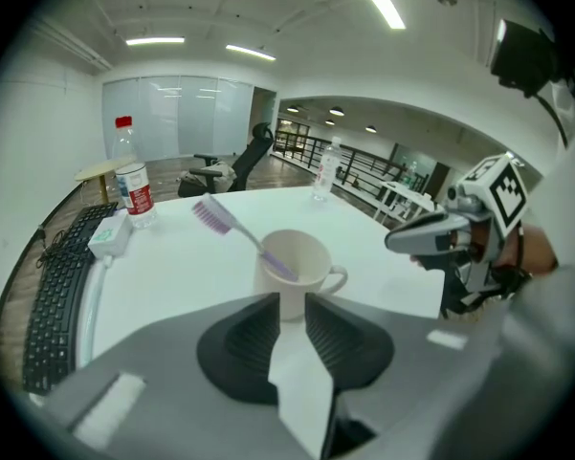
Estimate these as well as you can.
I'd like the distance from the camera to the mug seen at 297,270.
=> 19.7 centimeters
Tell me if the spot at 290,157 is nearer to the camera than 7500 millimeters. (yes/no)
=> yes
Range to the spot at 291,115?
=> 430.1 centimeters
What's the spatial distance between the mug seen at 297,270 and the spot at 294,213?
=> 22.8 centimeters
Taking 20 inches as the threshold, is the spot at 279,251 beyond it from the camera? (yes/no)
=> no
